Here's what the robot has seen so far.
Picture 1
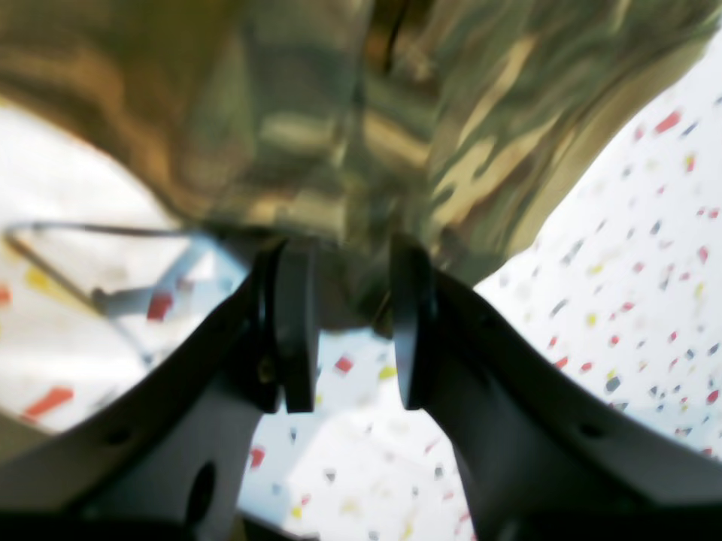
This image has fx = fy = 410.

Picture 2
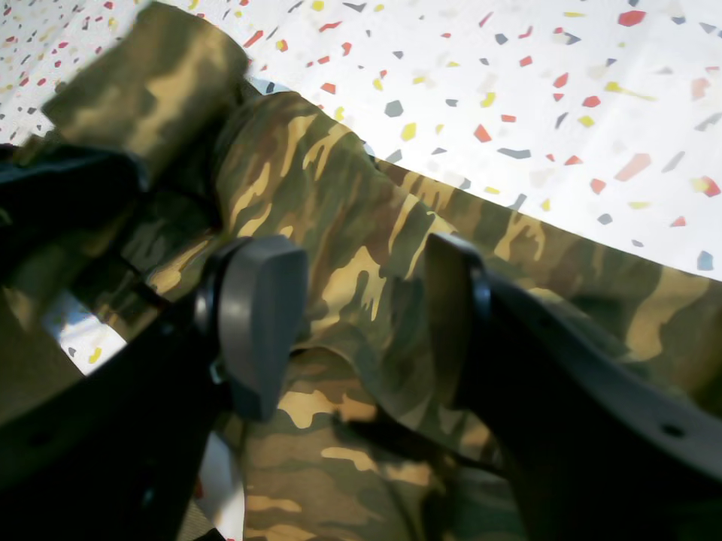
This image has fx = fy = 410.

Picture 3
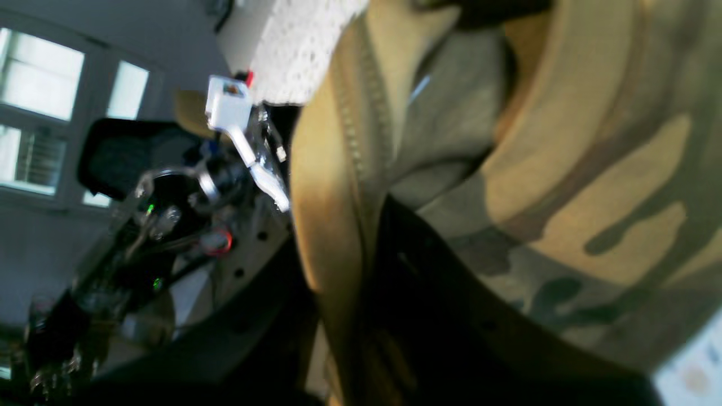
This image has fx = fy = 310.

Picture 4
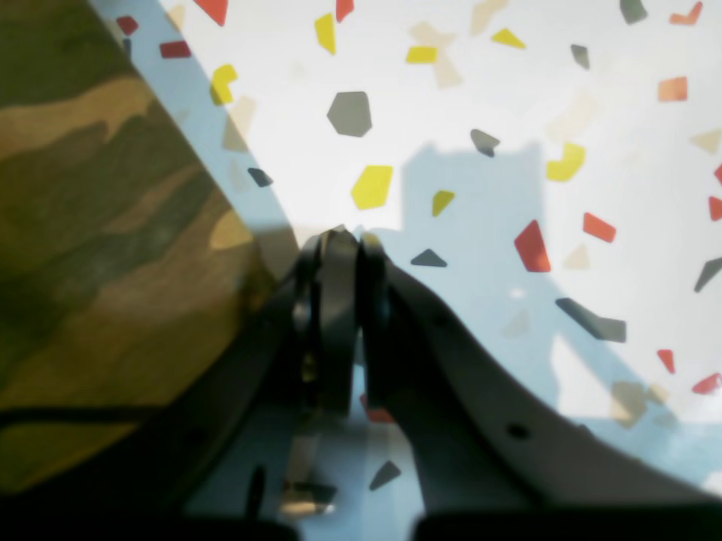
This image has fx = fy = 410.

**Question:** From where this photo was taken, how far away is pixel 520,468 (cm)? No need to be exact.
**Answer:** 5

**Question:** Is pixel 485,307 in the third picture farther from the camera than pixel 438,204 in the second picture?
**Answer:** No

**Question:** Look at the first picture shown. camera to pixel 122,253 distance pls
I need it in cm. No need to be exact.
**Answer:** 15

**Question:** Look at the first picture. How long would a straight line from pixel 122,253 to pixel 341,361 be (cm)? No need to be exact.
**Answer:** 11

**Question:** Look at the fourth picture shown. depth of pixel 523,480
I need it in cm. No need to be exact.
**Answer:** 5

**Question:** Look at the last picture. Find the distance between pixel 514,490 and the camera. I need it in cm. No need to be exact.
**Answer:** 5

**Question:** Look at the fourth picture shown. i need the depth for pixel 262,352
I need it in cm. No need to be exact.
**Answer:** 7

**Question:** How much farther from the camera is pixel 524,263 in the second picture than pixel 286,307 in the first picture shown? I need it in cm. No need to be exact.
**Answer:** 14

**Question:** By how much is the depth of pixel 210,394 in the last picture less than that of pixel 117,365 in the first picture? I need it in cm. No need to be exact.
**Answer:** 10

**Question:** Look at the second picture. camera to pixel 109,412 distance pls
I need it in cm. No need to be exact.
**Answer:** 6

